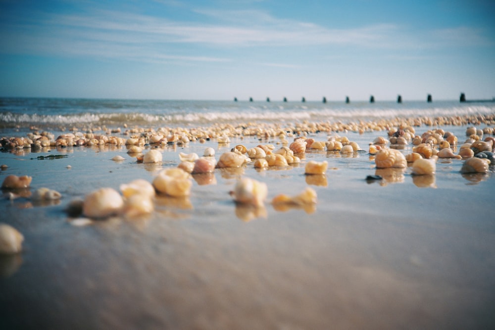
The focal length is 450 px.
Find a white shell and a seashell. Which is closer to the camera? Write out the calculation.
White shell: pixel (102, 203), depth ≈ 35.6 cm
Seashell: pixel (297, 199), depth ≈ 41.1 cm
Compare the depths: 35.6 < 41.1
Closer: white shell
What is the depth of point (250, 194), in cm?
39.6
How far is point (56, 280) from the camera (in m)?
0.277
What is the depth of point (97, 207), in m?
0.357
